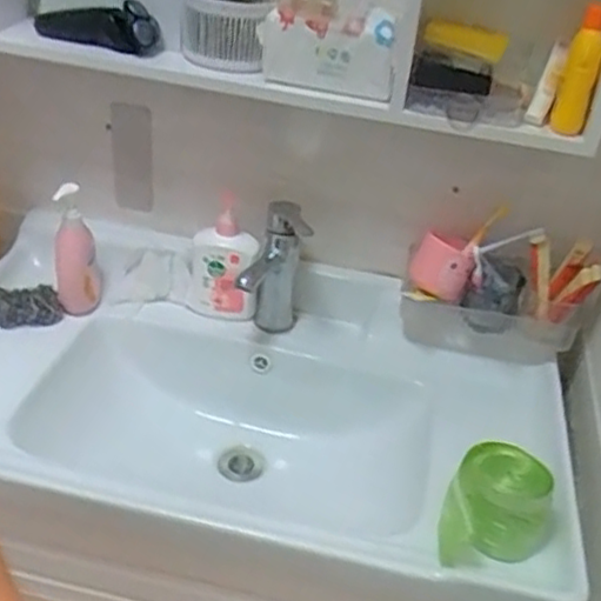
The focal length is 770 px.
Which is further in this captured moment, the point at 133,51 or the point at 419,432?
the point at 419,432

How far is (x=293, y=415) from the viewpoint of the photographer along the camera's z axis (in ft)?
3.54

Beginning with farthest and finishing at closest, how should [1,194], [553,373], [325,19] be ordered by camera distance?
[1,194] > [553,373] > [325,19]

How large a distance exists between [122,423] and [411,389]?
392mm

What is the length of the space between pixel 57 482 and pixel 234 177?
44.5 cm

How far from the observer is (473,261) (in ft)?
3.04

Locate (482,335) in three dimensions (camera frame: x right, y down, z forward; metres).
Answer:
(0.247, 0.048, 1.040)

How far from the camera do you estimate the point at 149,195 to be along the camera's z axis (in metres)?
1.09

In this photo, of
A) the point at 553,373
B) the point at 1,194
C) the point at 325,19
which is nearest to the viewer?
the point at 325,19

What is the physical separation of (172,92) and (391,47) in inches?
12.95

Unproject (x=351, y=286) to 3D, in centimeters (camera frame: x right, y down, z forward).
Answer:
(7.1, -2.0, 108.4)

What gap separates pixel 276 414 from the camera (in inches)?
42.33

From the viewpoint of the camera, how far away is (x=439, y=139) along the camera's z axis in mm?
871

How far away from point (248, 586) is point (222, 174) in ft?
1.69

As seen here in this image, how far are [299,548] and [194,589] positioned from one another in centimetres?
16.2

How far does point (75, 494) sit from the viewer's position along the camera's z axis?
2.597 ft

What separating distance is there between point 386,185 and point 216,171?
227 millimetres

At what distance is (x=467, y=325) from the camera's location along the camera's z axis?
1.04m

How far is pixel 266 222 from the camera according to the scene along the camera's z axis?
1.02 meters

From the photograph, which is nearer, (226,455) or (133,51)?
(133,51)

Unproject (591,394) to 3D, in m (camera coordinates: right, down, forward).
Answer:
(0.370, 0.120, 0.976)

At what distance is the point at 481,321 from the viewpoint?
1022mm

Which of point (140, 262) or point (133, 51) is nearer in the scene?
point (133, 51)
